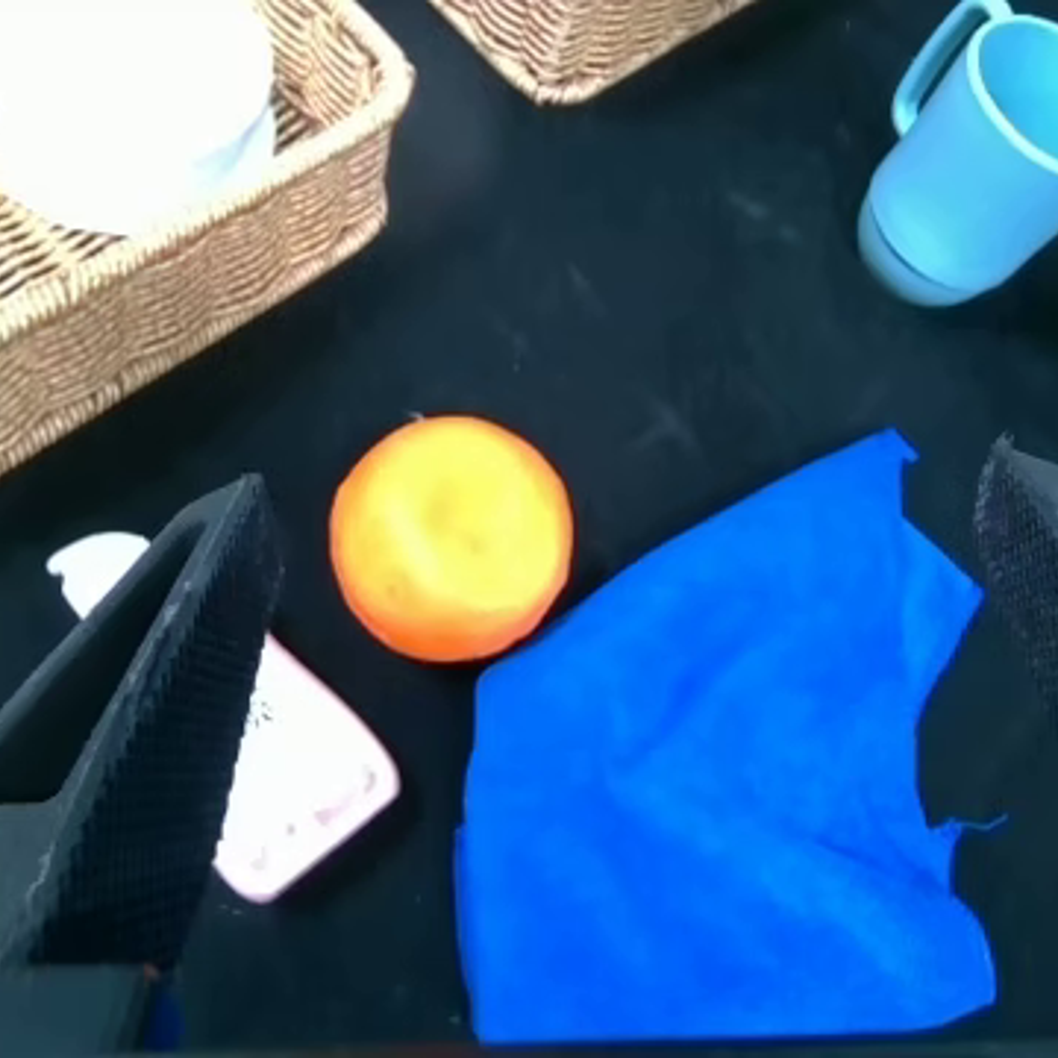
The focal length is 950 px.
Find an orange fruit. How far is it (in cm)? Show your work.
Position in the image: (454, 515)
Edge pixels: (330, 539), (571, 539)
Apparent span = 571 - 330 = 241 px
Physical span ≈ 7.1 cm
Distance from the camera = focal length · physical span / apparent span = 950 · 7.1 / 241 = 28.0 cm
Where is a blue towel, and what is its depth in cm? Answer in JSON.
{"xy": [706, 862], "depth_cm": 27.2}
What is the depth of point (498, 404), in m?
0.35
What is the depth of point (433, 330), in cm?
35.3
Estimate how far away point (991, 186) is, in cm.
35.5
